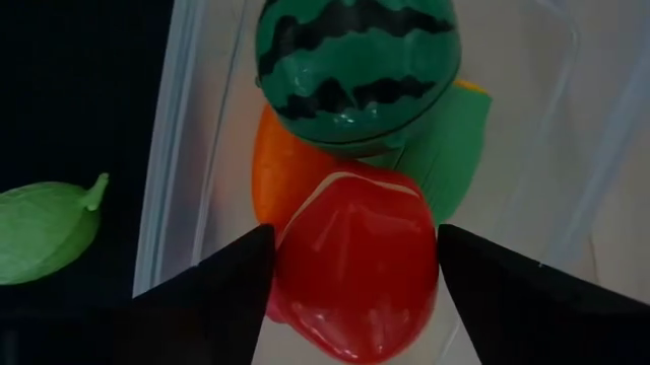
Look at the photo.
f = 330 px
The sideways correction needed to align the end effector with the pale green bumpy fruit near 48,209 is 5.8 in to the left.
Distance from the claw tips to the red fruit near 358,267 is estimated at 0.5 in.
From the viewpoint of this photo, the pale green bumpy fruit near 48,209 is 6.2 in away.
